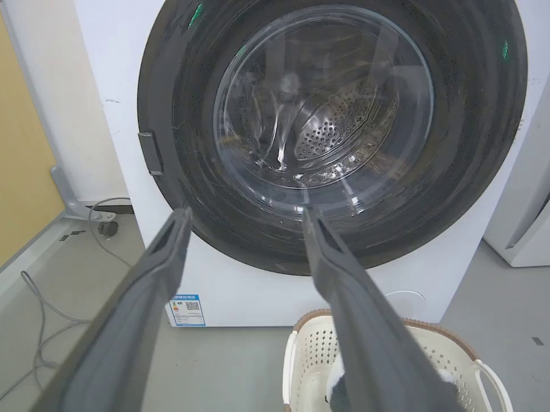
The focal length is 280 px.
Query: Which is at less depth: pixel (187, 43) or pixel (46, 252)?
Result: pixel (187, 43)
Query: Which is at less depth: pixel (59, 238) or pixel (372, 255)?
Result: pixel (372, 255)
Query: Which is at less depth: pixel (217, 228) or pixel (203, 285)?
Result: pixel (217, 228)
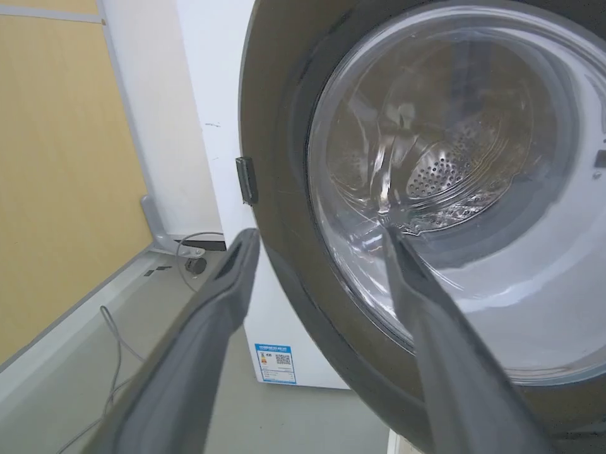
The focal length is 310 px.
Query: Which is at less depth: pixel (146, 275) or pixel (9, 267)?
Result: pixel (9, 267)
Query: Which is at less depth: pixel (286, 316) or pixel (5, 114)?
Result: pixel (286, 316)
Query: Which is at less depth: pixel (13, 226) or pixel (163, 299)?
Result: pixel (13, 226)
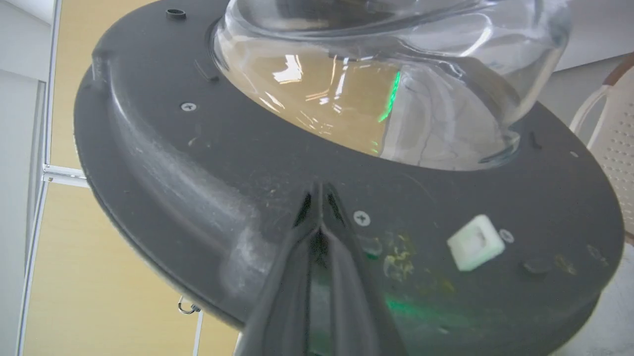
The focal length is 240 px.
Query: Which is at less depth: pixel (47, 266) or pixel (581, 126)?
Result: pixel (581, 126)
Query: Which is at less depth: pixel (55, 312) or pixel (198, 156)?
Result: pixel (198, 156)
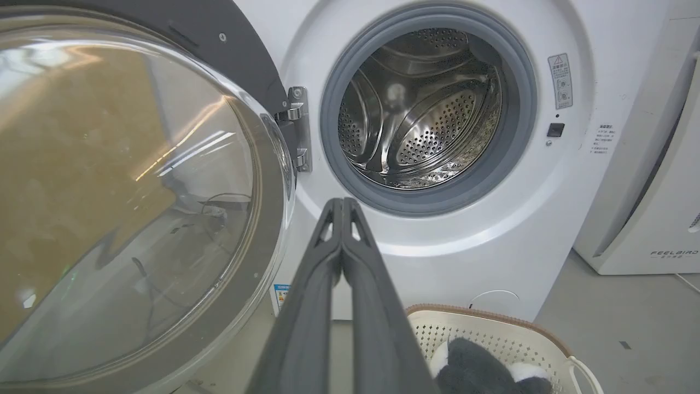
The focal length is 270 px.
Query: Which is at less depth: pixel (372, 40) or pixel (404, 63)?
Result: pixel (372, 40)
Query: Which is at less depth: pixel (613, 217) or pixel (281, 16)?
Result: pixel (281, 16)
